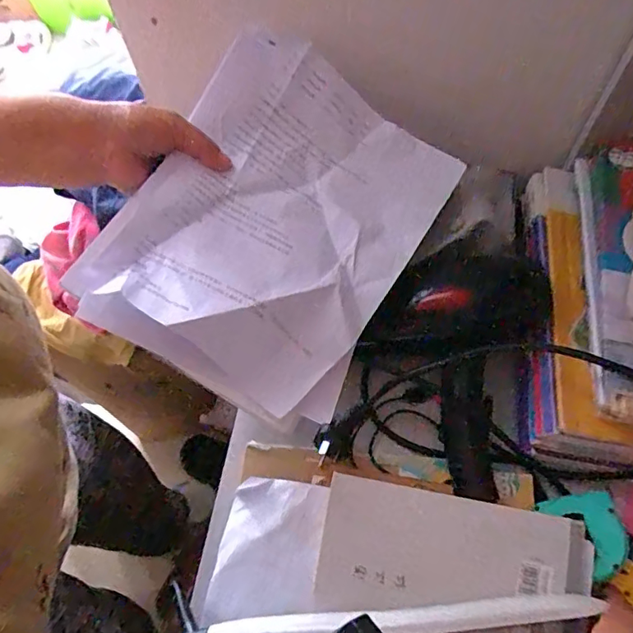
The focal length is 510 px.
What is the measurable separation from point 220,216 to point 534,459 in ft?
1.125

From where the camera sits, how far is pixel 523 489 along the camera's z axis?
1.472 ft

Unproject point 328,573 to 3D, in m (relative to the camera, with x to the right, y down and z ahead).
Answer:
(0.009, 0.203, 0.404)

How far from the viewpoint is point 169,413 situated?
1.019 metres

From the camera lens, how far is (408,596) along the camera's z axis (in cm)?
39.1

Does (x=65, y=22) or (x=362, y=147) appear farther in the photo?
(x=65, y=22)

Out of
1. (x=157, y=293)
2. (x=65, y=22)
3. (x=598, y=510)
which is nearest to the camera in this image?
(x=157, y=293)

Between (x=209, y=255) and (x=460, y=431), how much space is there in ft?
0.898

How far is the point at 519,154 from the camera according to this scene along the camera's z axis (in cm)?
53.6

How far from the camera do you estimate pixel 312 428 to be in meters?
0.478

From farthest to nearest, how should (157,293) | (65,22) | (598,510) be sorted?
1. (65,22)
2. (598,510)
3. (157,293)

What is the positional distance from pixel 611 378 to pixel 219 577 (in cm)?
34.7

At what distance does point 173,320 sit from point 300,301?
0.101m

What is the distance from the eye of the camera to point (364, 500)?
424 mm

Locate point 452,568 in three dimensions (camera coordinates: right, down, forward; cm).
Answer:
(10.6, 19.7, 39.8)

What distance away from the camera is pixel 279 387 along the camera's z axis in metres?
0.403

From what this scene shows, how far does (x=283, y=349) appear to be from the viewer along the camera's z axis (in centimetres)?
40.6

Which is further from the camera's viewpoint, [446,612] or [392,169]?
[392,169]

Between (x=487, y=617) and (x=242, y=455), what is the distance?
0.237 meters

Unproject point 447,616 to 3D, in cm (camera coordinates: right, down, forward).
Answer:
(9.6, 22.1, 37.4)

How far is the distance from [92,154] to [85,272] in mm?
100

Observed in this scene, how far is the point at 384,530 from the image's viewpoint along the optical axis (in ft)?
1.358

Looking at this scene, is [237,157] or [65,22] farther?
[65,22]
